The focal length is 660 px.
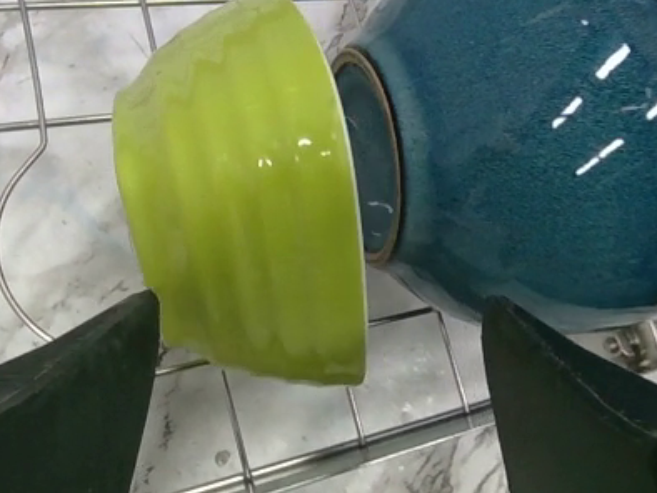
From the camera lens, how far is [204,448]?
0.24 m

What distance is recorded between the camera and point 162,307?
0.515 ft

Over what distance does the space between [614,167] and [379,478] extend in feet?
0.54

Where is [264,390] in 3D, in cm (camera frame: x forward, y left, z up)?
(25.2, 2.4, -5.5)

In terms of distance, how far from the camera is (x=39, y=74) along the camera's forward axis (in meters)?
0.25

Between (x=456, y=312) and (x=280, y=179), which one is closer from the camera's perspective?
(x=280, y=179)

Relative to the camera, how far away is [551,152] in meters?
0.14

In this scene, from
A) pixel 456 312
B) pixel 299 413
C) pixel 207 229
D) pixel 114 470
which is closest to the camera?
pixel 114 470

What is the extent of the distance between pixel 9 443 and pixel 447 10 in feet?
0.41

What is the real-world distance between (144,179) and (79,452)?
61 mm

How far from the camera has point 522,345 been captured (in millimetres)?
112

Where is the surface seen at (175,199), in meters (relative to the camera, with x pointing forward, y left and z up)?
(0.140, 0.032, 0.010)

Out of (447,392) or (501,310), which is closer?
(501,310)

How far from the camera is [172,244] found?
0.476ft

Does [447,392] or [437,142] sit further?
[447,392]

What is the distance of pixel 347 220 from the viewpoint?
135 millimetres

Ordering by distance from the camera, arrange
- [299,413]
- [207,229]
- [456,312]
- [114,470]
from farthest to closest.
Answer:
[299,413]
[456,312]
[207,229]
[114,470]

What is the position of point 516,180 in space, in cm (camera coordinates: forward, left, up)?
(14.3, -4.2, 1.5)

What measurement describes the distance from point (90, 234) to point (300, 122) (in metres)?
0.14

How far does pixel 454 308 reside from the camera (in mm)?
179

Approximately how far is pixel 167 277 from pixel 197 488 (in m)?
0.12

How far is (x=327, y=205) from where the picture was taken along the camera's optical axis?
133mm

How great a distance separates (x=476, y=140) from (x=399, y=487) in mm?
164
